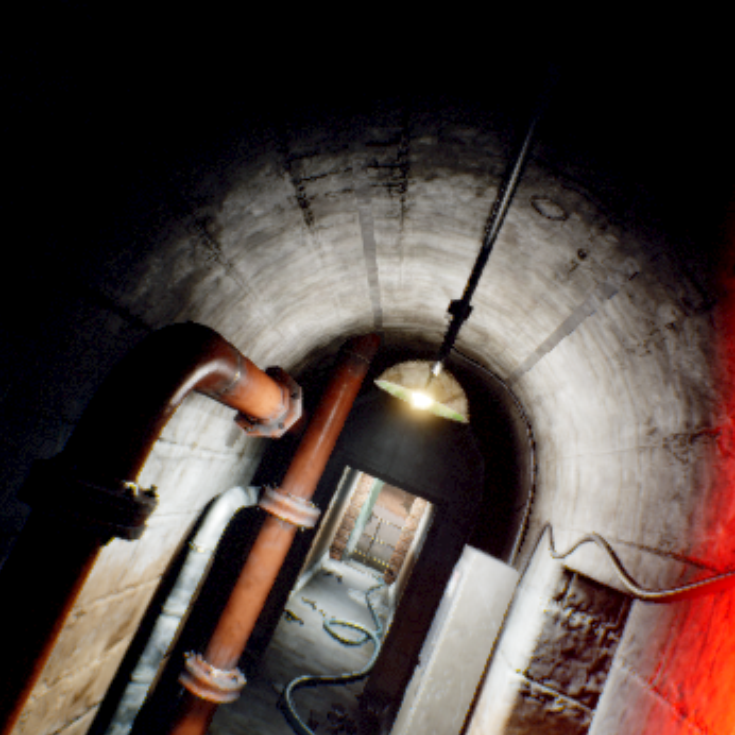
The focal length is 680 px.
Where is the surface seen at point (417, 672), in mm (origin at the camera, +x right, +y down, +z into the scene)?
(276, 1680, 3803)

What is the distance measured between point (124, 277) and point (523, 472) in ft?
10.5

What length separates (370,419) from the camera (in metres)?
7.45

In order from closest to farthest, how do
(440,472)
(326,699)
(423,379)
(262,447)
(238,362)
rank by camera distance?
(238,362), (423,379), (262,447), (326,699), (440,472)

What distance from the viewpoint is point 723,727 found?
1.38 m

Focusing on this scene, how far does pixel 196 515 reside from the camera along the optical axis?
3.61m

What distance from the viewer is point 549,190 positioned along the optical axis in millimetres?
1908

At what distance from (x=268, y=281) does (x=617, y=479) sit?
1.52 meters

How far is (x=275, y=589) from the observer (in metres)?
7.20

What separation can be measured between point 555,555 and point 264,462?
2.30m

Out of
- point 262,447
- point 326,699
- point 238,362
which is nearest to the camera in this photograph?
point 238,362

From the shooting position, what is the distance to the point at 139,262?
5.99 feet

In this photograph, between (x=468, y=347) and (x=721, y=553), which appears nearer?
(x=721, y=553)

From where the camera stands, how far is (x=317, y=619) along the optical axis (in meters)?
9.71

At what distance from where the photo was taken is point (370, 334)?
425cm

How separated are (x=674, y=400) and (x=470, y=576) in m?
1.87

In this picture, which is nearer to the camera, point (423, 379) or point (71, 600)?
point (71, 600)

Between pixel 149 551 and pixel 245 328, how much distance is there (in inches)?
44.1

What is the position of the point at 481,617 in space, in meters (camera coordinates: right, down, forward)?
(0.58, 1.27, 3.49)

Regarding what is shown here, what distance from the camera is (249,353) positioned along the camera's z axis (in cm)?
314

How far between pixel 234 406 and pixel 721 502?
1890 mm

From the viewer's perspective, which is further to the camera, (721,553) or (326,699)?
(326,699)

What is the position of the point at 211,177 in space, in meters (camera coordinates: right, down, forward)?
(-0.41, -0.51, 1.79)
